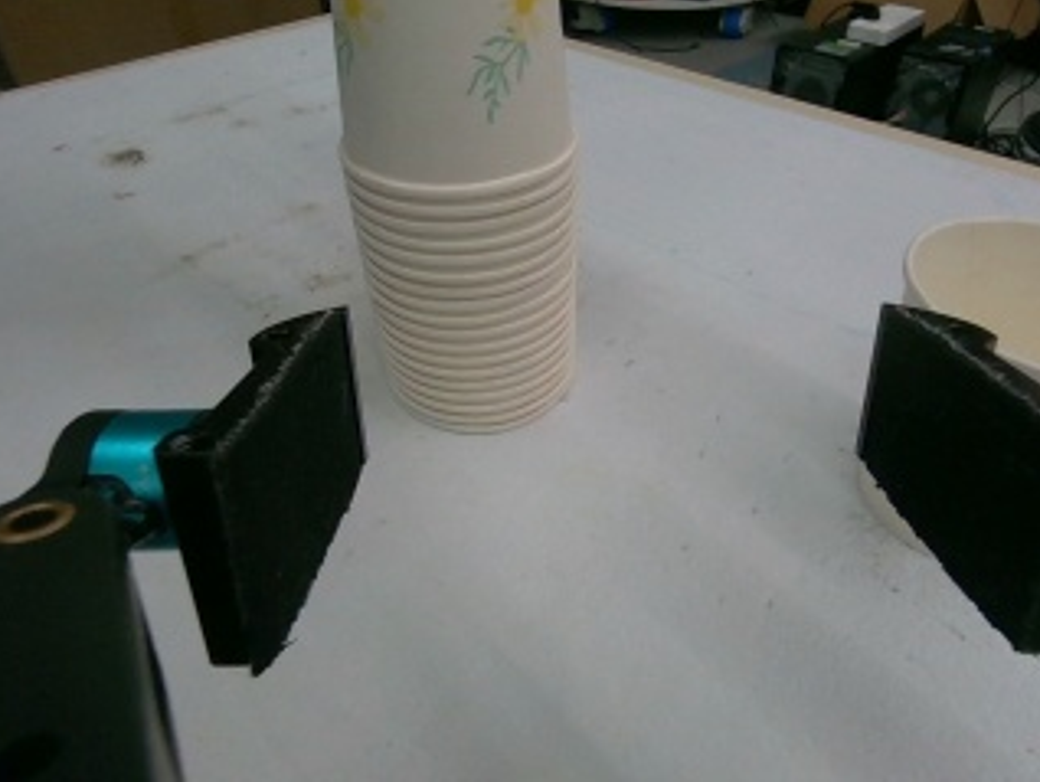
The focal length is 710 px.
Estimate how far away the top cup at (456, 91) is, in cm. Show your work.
True span ≈ 5.9 cm
Edge pixels: (341, 91), (564, 91)
Apparent span = 564 - 341 = 223 px
Distance from the camera = focal length × true span / apparent span = 710 × 5.9 / 223 = 18.8 cm
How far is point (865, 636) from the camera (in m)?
0.193
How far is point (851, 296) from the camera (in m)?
0.313
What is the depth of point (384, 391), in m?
0.269
